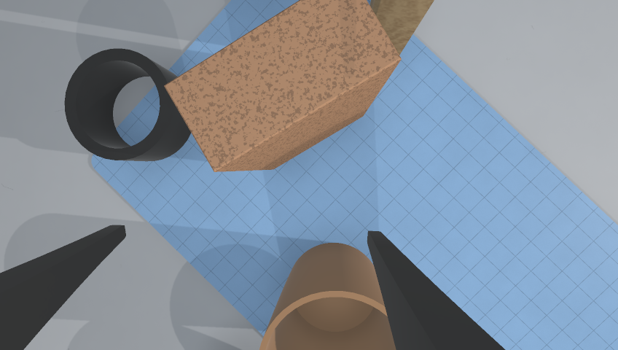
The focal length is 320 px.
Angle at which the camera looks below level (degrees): 86
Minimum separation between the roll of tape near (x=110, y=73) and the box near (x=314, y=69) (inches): 2
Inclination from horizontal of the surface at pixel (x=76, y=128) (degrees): 1
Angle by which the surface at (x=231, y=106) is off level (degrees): 0
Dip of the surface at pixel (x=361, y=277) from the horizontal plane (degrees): 90
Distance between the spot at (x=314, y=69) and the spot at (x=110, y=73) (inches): 10
